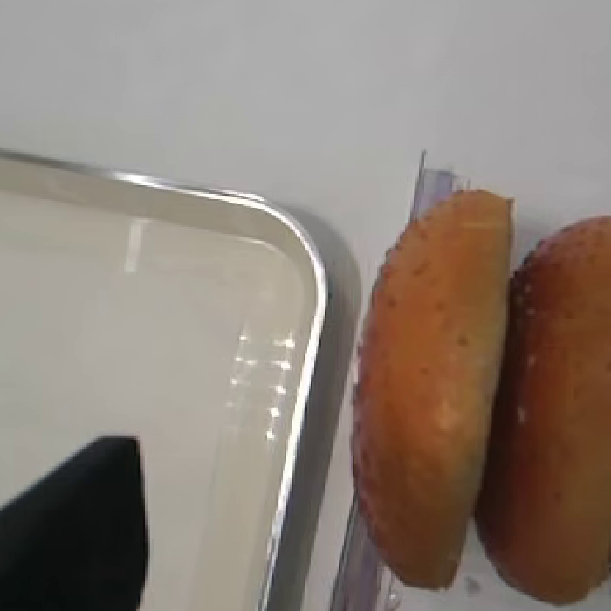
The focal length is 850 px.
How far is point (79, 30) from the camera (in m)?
0.290
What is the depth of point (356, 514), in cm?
27.3
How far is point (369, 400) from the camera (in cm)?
17.7
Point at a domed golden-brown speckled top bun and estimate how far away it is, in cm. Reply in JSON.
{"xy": [433, 334], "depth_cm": 16.6}
